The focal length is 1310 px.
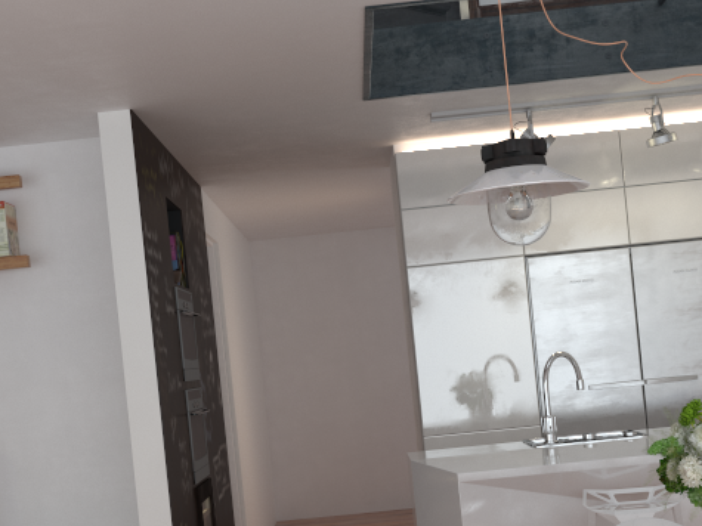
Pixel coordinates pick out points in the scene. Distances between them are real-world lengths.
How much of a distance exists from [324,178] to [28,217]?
2.53m

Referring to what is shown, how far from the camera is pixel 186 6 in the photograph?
4183mm

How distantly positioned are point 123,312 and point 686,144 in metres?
3.28

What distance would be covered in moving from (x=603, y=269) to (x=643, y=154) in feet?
2.13

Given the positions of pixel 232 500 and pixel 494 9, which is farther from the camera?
pixel 232 500

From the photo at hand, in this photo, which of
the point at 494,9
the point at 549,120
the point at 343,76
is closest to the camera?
the point at 343,76

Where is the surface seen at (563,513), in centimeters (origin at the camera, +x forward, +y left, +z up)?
(514, -84, -99)

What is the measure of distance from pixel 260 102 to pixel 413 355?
80.7 inches

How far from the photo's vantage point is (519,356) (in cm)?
703

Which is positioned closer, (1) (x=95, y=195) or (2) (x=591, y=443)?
(2) (x=591, y=443)

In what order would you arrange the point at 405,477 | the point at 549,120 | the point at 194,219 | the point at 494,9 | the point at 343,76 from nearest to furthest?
the point at 343,76 → the point at 494,9 → the point at 549,120 → the point at 194,219 → the point at 405,477

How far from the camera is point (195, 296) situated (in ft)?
23.6

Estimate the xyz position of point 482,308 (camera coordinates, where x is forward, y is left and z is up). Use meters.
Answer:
(7.05, -0.71, -0.24)

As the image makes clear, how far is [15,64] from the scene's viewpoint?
4.66 meters

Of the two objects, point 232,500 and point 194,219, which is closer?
point 194,219

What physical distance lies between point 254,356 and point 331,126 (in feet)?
15.7

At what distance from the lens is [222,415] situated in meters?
7.88

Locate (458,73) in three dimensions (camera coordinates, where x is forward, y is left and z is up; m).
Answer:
(5.91, -0.48, 0.83)

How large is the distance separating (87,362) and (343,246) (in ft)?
19.0

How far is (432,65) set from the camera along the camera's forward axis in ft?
19.4

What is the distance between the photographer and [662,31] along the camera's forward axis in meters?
5.92

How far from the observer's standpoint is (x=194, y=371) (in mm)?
6683

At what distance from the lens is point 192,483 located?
6.22 m
